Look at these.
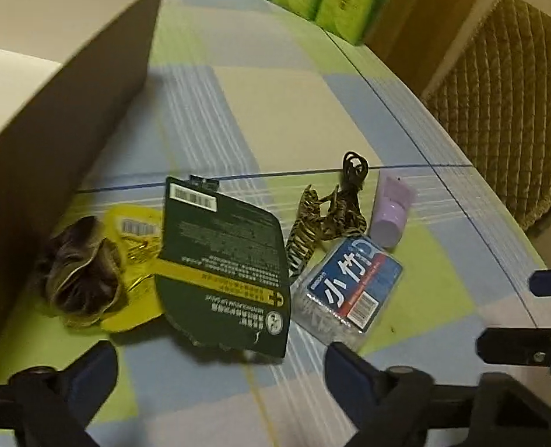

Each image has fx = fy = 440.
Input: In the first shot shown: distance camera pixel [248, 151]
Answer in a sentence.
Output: The photo places pixel [248, 151] at a depth of 0.390 m.
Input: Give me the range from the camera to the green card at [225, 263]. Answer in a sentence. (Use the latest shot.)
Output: The z-distance from the camera to the green card at [225, 263] is 0.257 m.
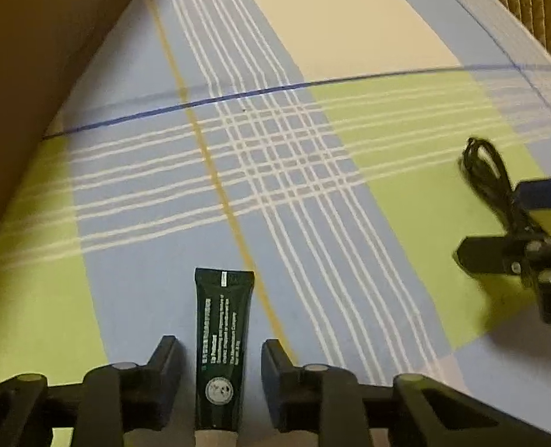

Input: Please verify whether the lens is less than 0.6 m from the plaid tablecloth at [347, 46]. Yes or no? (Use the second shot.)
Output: Yes
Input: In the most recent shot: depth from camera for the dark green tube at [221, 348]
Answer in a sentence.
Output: The photo places the dark green tube at [221, 348] at a depth of 0.156 m.
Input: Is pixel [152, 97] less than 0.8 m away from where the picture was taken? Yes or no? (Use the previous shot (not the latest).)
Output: Yes
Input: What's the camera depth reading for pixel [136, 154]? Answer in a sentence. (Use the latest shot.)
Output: Looking through the camera, pixel [136, 154] is about 0.210 m away.
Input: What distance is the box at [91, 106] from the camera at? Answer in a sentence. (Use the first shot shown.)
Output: The distance from the camera to the box at [91, 106] comes out to 0.267 m.
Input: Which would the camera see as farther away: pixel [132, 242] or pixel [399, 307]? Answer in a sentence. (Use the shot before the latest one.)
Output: Of pixel [132, 242] and pixel [399, 307], the one sitting further away is pixel [399, 307].
